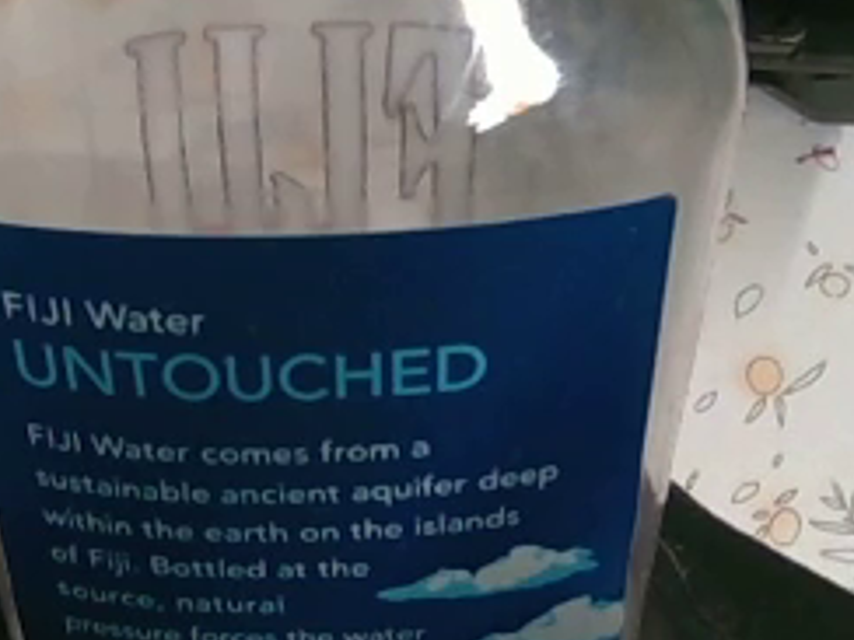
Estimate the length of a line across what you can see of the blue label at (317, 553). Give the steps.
Actual span ≈ 4.0 cm
Opposite edges: (5, 561), (632, 546)
Apparent span = √((632 - 5)² + (561 - 546)²) = 627 px
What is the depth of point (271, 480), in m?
0.079
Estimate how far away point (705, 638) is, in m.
0.083
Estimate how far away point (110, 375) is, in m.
0.076
